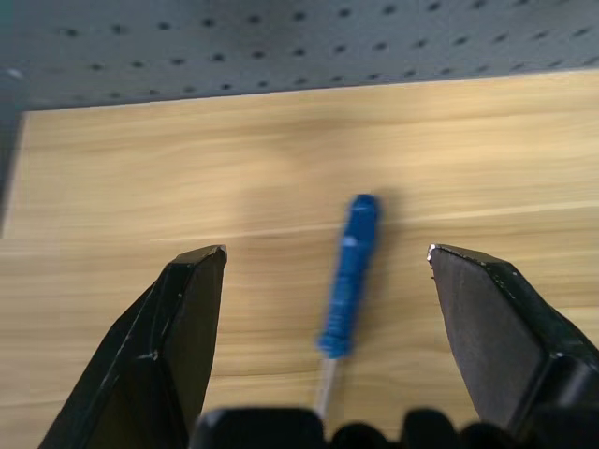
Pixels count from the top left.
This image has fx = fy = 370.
- which one is more distant the spot at pixel [453, 347] or the spot at pixel [582, 345]
= spot at pixel [453, 347]
- How far is the spot at pixel [553, 317] to the spot at pixel [453, 347], in millimetres? Just the number.
= 32
- I want to know how far the spot at pixel [553, 317] is from the camera. Give it in millimetres. Just the number.
= 66
- What's the depth of the spot at pixel [591, 28] in this frame, in millimetres? Just the number.
= 247
- How far is the spot at pixel [591, 28] away from the spot at pixel [107, 360], in millimetres? Just the number.
= 335
- How far are the spot at pixel [174, 267] and the spot at pixel [582, 345] from each other, in millimetres? Just the number.
= 77
